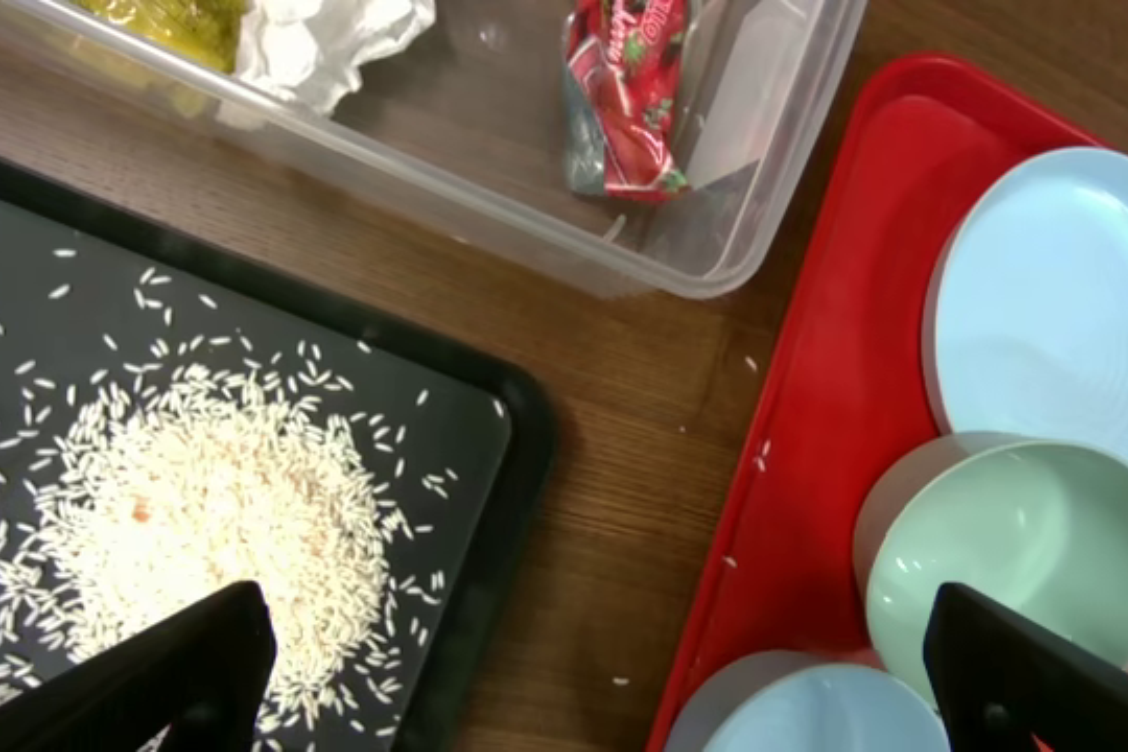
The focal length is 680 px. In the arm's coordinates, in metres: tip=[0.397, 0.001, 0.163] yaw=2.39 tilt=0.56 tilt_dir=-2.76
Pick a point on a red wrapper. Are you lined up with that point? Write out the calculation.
Red wrapper: pixel (625, 84)
Where the gripper would land: (487, 483)
Error right in the image: about 0.045 m
Error up in the image: about 0.146 m
Image right, in the arm's axes = (cos(yaw), sin(yaw)) = (cos(2.39), sin(2.39)) = (-0.731, 0.683)
Image up, in the arm's axes = (-sin(yaw), cos(yaw)) = (-0.683, -0.731)
Move = error right * image right + error up * image up = 0.045 * (-0.731, 0.683) + 0.146 * (-0.683, -0.731) = (-0.133, -0.076) m
Goal = tip + move = (0.397, 0.001) + (-0.133, -0.076) = (0.264, -0.075) m
Distance to move = sqrt((-0.133)^2 + (-0.076)^2) = 0.153 m
Lined up (within 0.02 m)? 0.153 >= 0.02, so no
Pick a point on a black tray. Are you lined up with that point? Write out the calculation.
Black tray: pixel (498, 437)
Where the gripper would land: (487, 483)
Error right in the image: about 0.004 m
Error up in the image: about 0.018 m
Image right, in the arm's axes = (cos(yaw), sin(yaw)) = (cos(2.39), sin(2.39)) = (-0.731, 0.683)
Image up, in the arm's axes = (-sin(yaw), cos(yaw)) = (-0.683, -0.731)
Move = error right * image right + error up * image up = 0.004 * (-0.731, 0.683) + 0.018 * (-0.683, -0.731) = (-0.015, -0.010) m
Goal = tip + move = (0.397, 0.001) + (-0.015, -0.010) = (0.382, -0.009) m
Distance to move = sqrt((-0.015)^2 + (-0.010)^2) = 0.018 m
Lined up (within 0.02 m)? 0.018 < 0.02, so yes
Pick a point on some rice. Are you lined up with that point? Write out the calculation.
Rice: pixel (205, 502)
Where the gripper would land: (487, 483)
Error right in the image: about -0.096 m
Error up in the image: about -0.005 m
Image right, in the arm's axes = (cos(yaw), sin(yaw)) = (cos(2.39), sin(2.39)) = (-0.731, 0.683)
Image up, in the arm's axes = (-sin(yaw), cos(yaw)) = (-0.683, -0.731)
Move = error right * image right + error up * image up = -0.096 * (-0.731, 0.683) + (-0.005) * (-0.683, -0.731) = (0.074, -0.062) m
Goal = tip + move = (0.397, 0.001) + (0.074, -0.062) = (0.471, -0.061) m
Distance to move = sqrt(0.074^2 + (-0.062)^2) = 0.097 m
Lined up (within 0.02 m)? 0.097 >= 0.02, so no
